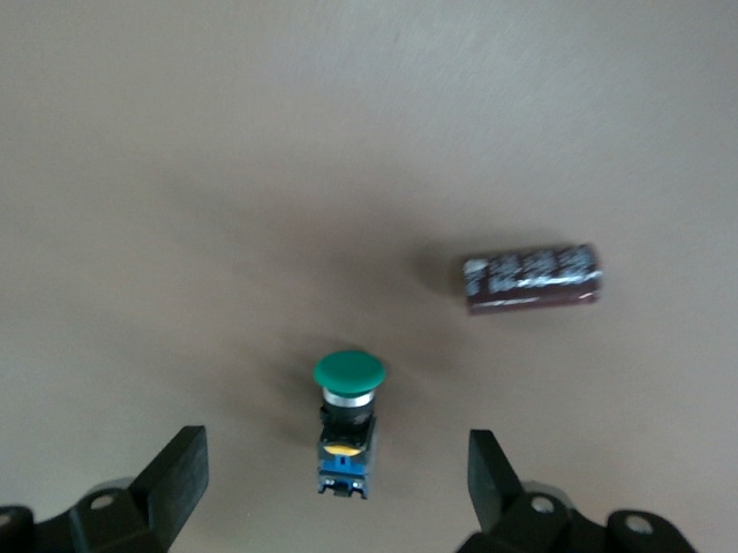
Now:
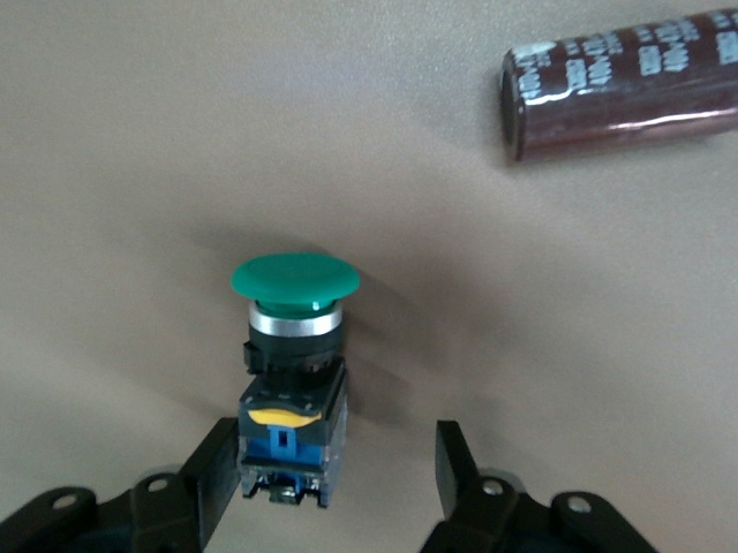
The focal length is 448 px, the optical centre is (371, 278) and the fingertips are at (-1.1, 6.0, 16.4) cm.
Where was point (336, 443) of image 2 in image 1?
[371, 460]
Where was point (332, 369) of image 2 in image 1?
[369, 421]
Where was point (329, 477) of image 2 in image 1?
[368, 481]
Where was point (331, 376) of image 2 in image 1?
[368, 424]
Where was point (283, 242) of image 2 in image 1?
[337, 342]
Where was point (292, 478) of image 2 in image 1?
[346, 482]
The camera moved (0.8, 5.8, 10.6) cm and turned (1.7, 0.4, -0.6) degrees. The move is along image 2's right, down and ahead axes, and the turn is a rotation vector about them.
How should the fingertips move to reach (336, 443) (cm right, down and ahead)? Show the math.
Same point in image 1: (371, 460)
Lens distortion: small
Without the rotation = (371, 460) rotated by (-1.7, -0.4, 0.6) degrees = (366, 476)
Disparity in y = 476 - 443 = 33 px
Pixels from centre = 476 - 278 = 198 px
Depth = (focal length · move down - pixels from centre · move ahead) / disparity = (448 · 5.8 - 198 · 10.6) / 33 = (2598.4 - 2098.8) / 33 = 499.6 / 33 = 15.1 cm
Right of the camera = (x - centre x) · depth / focal length = (336 - 371) · 15.1 / 448 = -1.2 cm
Down from the camera = (y - centre y) · depth / focal length = (443 - 278) · 15.1 / 448 = 5.6 cm
From the fingertips = (right, down, depth) - fingertips = (-1.2, 5.6, 15.1) - (-1.1, 6.0, 16.4) = (-0.1, -0.4, -1.3) cm
Between the fingers? yes
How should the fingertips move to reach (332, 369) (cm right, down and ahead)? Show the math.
Same point in image 1: (369, 421)
Lens distortion: small
Without the rotation = (369, 421) rotated by (-1.7, -0.4, 0.6) degrees = (364, 436)
Disparity in y = 436 - 369 = 67 px
Pixels from centre = 436 - 278 = 158 px
Depth = (focal length · move down - pixels from centre · move ahead) / disparity = (448 · 5.8 - 158 · 10.6) / 67 = (2598.4 - 1674.8) / 67 = 923.6 / 67 = 13.8 cm
Right of the camera = (x - centre x) · depth / focal length = (332 - 371) · 13.8 / 448 = -1.2 cm
Down from the camera = (y - centre y) · depth / focal length = (369 - 278) · 13.8 / 448 = 2.8 cm
From the fingertips = (right, down, depth) - fingertips = (-1.2, 2.8, 13.8) - (-1.1, 6.0, 16.4) = (-0.1, -3.2, -2.6) cm
Between the fingers? no
